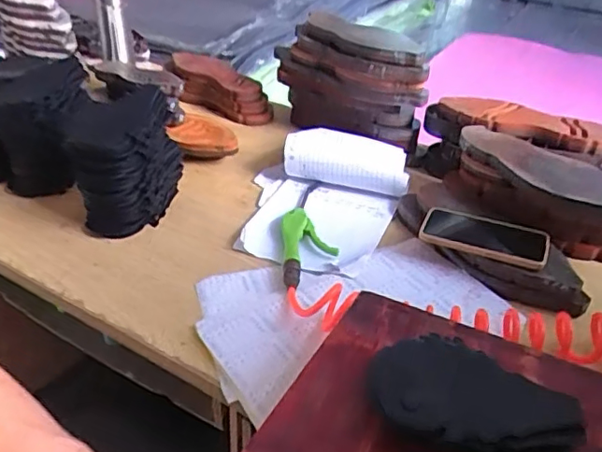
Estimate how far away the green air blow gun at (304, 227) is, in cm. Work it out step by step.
Opposite edges: (296, 206), (336, 256)
True size ~ 9.1 cm
Size in the image = sqrt((336 - 296)**2 + (256 - 206)**2) = 64 px
Focal length ~ 570 px
Depth = focal length * true size / size in the image = 570 * 9.1 / 64 = 81.0 cm
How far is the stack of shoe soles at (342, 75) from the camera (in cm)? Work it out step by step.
Opposite edges: (274, 55), (427, 94)
True size ~ 28.8 cm
Size in the image = sqrt((427 - 274)**2 + (94 - 55)**2) = 158 px
Depth = focal length * true size / size in the image = 570 * 28.8 / 158 = 103.9 cm
